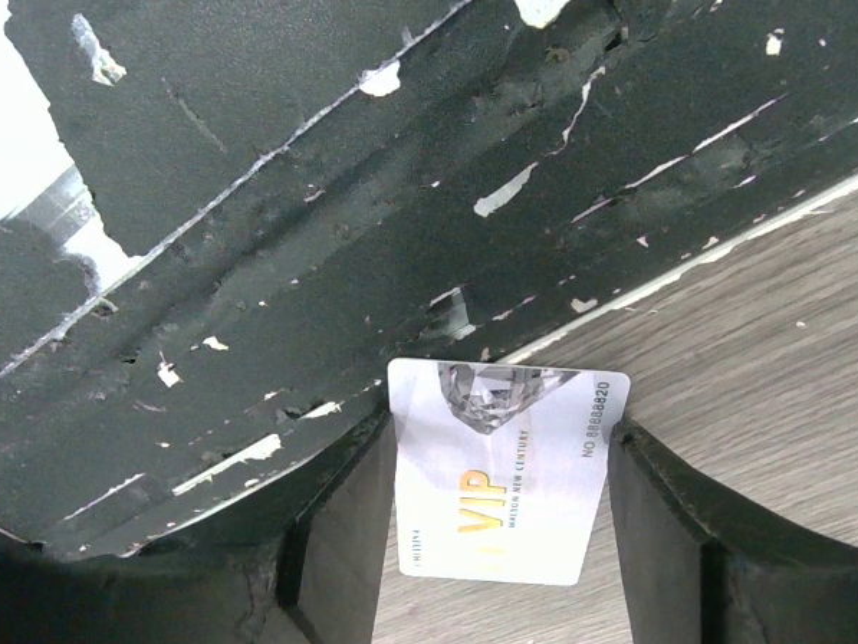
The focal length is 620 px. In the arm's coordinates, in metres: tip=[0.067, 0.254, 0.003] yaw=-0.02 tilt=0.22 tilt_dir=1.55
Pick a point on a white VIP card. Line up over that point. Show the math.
White VIP card: pixel (502, 427)
Spot straight below the gripper: (501, 428)
Gap right in the image: about 0.000 m
Gap up in the image: about 0.001 m
Image right, in the arm's axes = (cos(yaw), sin(yaw)) = (cos(-0.02), sin(-0.02)) = (1.000, -0.020)
Image up, in the arm's axes = (-sin(yaw), cos(yaw)) = (0.020, 1.000)
Move = gap right * image right + gap up * image up = 0.000 * (1.000, -0.020) + 0.001 * (0.020, 1.000) = (0.000, 0.001) m
Goal = tip + move = (0.067, 0.254) + (0.000, 0.001) = (0.067, 0.255) m
Length of the move = sqrt(0.000^2 + 0.001^2) = 0.001 m
Lined up before the move (within 0.02 m)? 0.001 < 0.02, so yes
